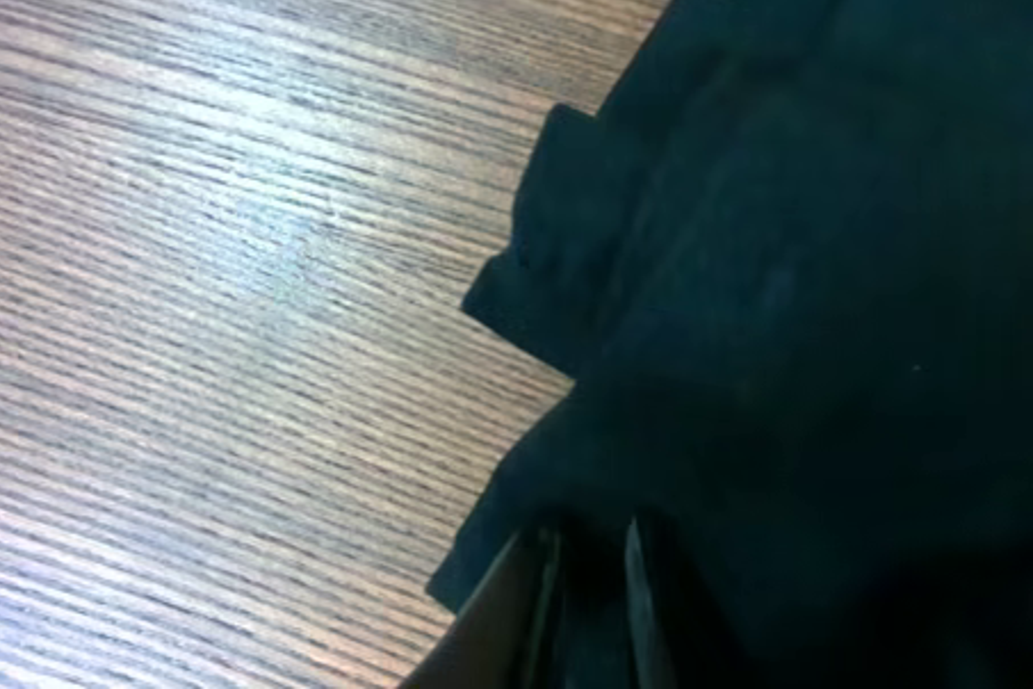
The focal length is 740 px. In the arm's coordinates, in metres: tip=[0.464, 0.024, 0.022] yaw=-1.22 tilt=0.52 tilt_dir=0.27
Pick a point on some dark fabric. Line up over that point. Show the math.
Dark fabric: at (913, 265)
Spot straight below the gripper: (590, 489)
Gap right in the image ≈ 0.058 m
Gap up in the image ≈ 0.039 m
Image right, in the arm's axes = (cos(yaw), sin(yaw)) = (cos(-1.22), sin(-1.22)) = (0.344, -0.939)
Image up, in the arm's axes = (-sin(yaw), cos(yaw)) = (0.939, 0.344)
Move = gap right × image right + gap up × image up = 0.058 × (0.344, -0.939) + 0.039 × (0.939, 0.344) = (0.057, -0.041) m
New position = tip + move = (0.464, 0.024) + (0.057, -0.041) = (0.521, -0.017) m
Distance to move = √(0.057² + (-0.041)²) = 0.070 m
Lined up to begin with (within 0.02 m)? 0.070 ≥ 0.02, so no
